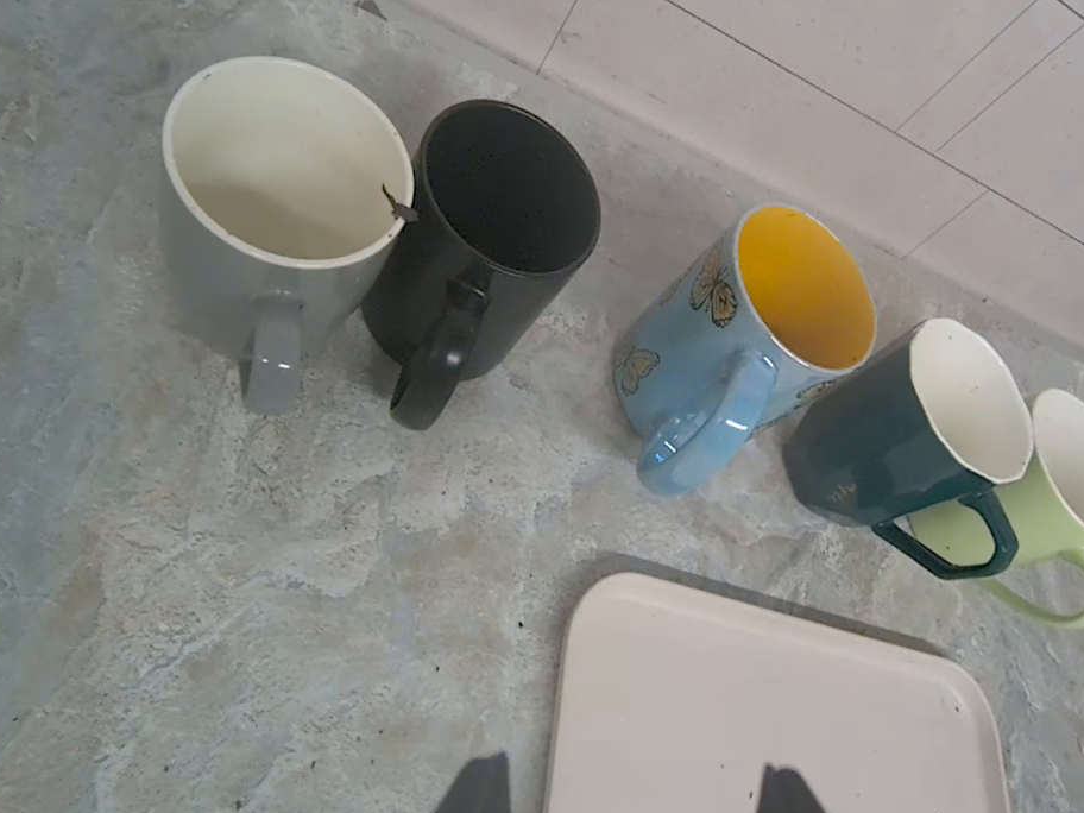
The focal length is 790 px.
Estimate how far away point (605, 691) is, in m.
0.353
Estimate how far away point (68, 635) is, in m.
0.270
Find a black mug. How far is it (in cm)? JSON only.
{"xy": [449, 296], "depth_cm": 31.1}
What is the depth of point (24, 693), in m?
0.258
